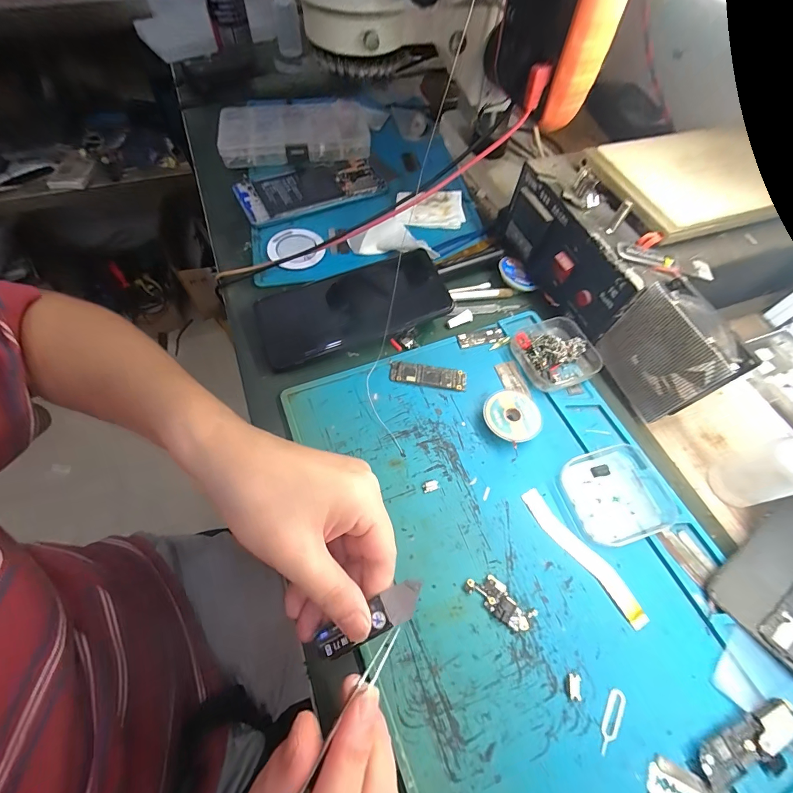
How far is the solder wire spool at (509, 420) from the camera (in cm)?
29.7
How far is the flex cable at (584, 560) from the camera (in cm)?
25.4
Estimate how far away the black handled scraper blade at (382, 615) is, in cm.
20.9
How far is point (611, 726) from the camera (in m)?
0.21
